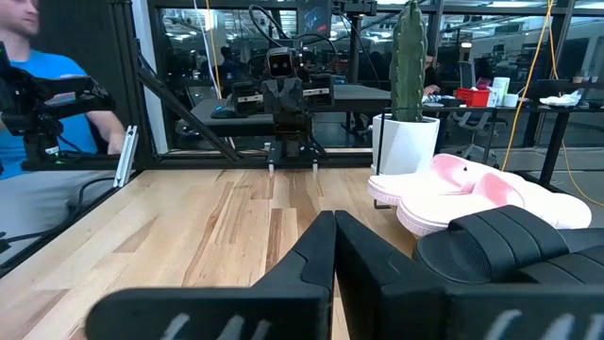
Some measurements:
I want the one farther from the camera, the point at [402, 102] or the point at [379, 325]. Reply in plain English. -> I think the point at [402, 102].
The point at [585, 45] further away than the point at [18, 123]? -> Yes
The point at [272, 217] — depth? Measure in millimetres. Reply in plain English. -> It's about 520 mm away.
